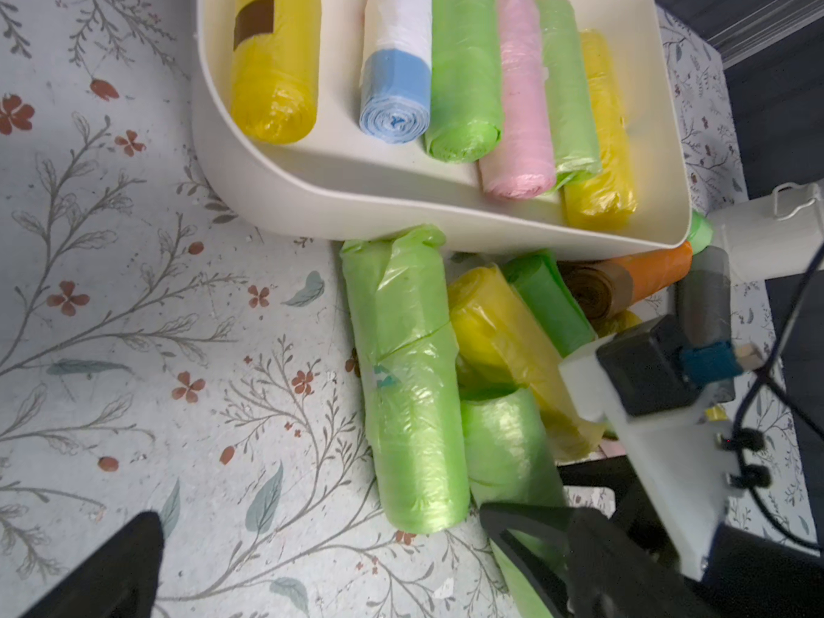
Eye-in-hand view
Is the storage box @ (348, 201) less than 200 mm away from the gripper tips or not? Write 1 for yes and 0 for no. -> 1
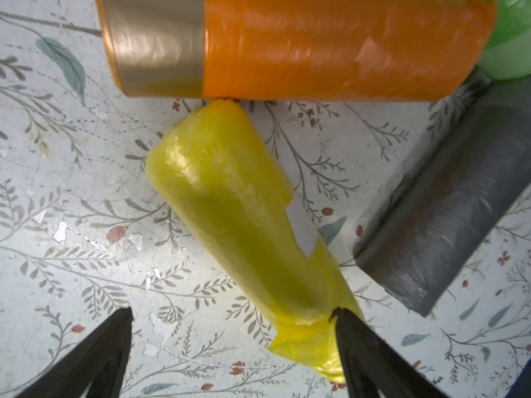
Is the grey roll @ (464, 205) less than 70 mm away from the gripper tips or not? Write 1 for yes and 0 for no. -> 0
